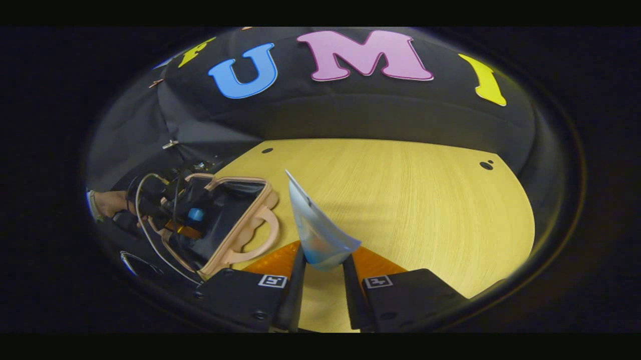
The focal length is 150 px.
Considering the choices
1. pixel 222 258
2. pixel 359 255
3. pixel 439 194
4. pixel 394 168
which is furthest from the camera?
pixel 394 168

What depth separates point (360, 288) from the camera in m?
0.068

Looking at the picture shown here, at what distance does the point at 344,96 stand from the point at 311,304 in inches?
25.47

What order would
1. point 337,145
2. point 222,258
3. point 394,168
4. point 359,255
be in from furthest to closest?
point 337,145, point 394,168, point 222,258, point 359,255

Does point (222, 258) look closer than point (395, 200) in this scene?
Yes

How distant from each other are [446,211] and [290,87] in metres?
0.678

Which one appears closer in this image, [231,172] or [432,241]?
[432,241]

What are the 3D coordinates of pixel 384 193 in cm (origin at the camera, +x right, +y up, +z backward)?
(14.1, -0.4, -31.7)

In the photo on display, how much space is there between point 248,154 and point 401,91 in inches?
29.39

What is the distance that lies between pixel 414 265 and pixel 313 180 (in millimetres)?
330

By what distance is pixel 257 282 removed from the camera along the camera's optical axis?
6.4 cm

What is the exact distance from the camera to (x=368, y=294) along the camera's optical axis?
57 millimetres

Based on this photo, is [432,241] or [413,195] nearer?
[432,241]

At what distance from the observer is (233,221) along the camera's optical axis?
31.5 centimetres

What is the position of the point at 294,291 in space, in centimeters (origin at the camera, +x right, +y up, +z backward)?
(-1.5, -6.5, -6.7)

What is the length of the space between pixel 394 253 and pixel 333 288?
0.118 m

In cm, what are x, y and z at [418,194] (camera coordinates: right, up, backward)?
(22.4, -0.6, -29.4)

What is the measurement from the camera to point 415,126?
42.7 centimetres

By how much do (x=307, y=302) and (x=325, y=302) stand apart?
0.028 m

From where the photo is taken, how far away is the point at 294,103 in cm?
50.8

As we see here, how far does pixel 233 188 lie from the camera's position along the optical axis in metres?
0.393

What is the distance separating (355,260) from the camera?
106 mm

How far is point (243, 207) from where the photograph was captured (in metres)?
0.348
